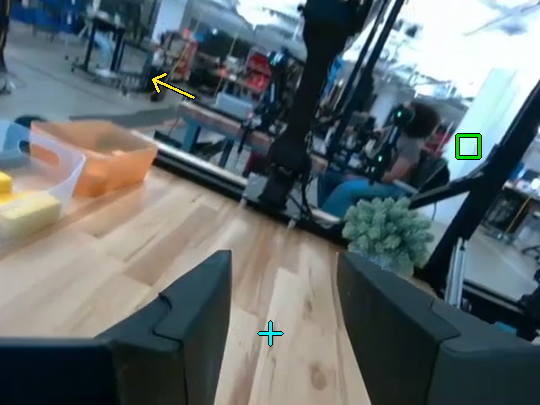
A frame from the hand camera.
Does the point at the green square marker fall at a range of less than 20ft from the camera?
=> Yes.
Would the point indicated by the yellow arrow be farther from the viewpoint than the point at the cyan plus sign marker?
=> Yes.
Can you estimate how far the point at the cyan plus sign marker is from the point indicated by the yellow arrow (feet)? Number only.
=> 16.4
